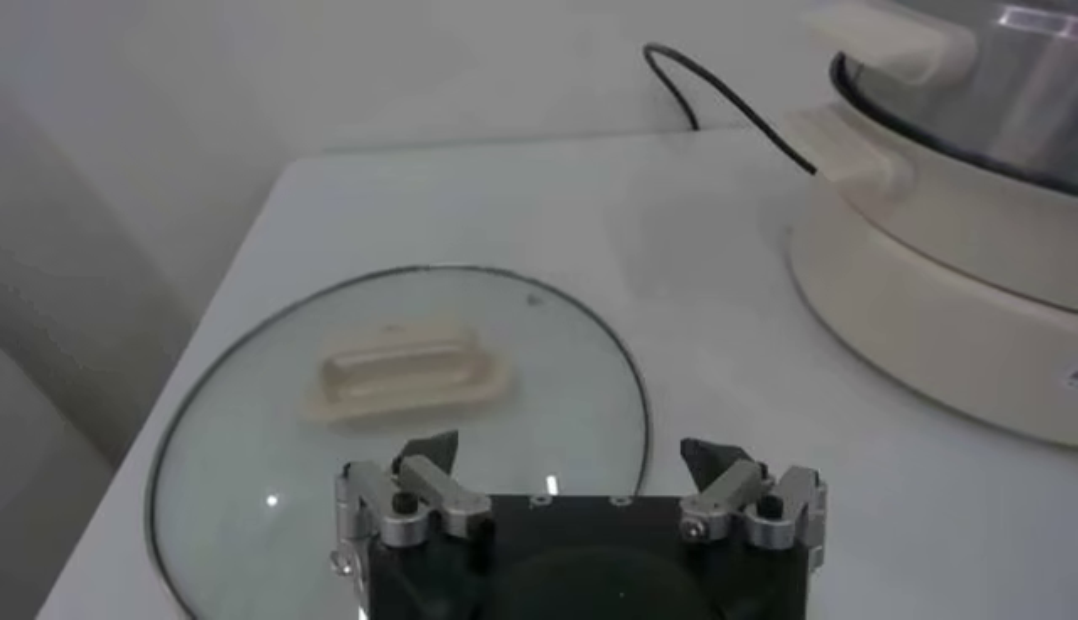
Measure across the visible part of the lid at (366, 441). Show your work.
Real size ~ 28.7 cm
Opposite edges: (149, 539), (611, 332)
Size in pixels = sqrt((611 - 149)**2 + (539 - 332)**2) = 506 px
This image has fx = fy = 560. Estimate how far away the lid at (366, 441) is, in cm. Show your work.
Distance from the camera = focal length * real size / size in pixels = 560 * 28.7 / 506 = 31.8 cm
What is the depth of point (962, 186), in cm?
26.7
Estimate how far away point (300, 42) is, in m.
0.538
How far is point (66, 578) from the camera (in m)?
0.273
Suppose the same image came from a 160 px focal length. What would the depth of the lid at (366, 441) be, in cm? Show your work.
Distance from the camera = focal length * real size / size in pixels = 160 * 28.7 / 506 = 9.1 cm
